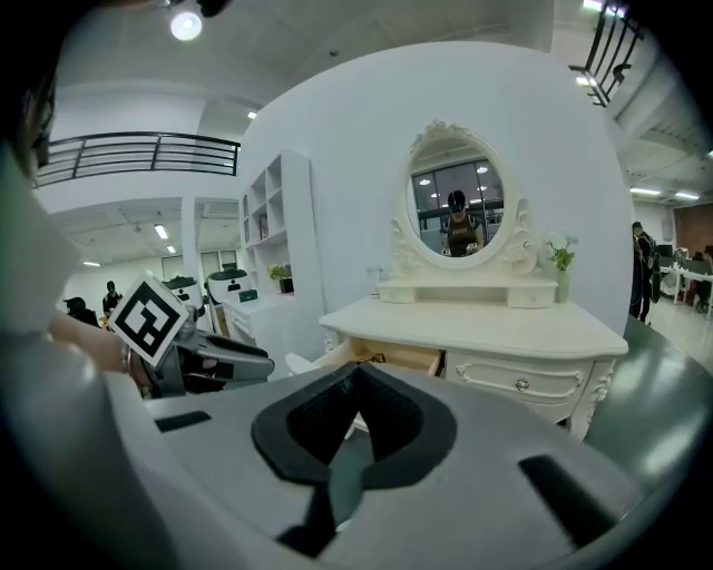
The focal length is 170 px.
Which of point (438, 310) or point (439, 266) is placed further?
point (439, 266)

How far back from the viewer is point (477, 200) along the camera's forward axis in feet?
2.032

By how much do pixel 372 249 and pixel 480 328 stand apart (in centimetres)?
70.7

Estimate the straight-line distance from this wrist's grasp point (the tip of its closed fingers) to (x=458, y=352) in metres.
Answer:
0.397

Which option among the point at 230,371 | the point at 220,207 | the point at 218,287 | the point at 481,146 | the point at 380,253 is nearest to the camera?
the point at 230,371

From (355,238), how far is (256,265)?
3.750ft

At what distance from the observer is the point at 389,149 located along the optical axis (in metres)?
0.799

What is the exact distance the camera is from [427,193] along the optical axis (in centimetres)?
74.3

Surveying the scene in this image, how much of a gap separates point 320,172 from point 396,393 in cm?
144.7

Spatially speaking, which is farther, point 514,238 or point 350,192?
point 350,192

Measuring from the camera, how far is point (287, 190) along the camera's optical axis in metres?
1.090

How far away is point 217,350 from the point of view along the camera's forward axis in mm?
150

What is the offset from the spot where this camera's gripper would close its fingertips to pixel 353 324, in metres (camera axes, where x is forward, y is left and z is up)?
(0.483, 0.013, -0.106)

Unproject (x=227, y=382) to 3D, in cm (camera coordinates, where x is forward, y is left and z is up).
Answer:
(14.6, 15.2, -11.8)

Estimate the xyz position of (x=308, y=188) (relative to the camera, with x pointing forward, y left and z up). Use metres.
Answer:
(1.224, 0.414, 0.740)

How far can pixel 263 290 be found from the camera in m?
1.567

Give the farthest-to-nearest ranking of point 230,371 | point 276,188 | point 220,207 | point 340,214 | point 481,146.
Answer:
point 220,207 > point 276,188 > point 340,214 > point 481,146 > point 230,371

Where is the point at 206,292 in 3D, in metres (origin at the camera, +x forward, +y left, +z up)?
(1.922, 2.201, -0.174)

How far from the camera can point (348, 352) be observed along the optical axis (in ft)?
1.890

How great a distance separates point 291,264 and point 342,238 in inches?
15.79

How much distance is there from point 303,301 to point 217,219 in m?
4.494

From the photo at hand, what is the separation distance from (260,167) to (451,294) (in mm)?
2615

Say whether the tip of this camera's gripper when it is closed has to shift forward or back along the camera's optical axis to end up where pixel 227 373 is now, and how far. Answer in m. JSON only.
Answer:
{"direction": "forward", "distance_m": 0.039}

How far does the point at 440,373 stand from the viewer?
42.4cm

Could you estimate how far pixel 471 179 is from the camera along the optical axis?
2.001ft

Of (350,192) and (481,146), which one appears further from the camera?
(350,192)

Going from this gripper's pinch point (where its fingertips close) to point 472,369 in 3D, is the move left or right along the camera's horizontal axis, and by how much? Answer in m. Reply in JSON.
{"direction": "right", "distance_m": 0.301}
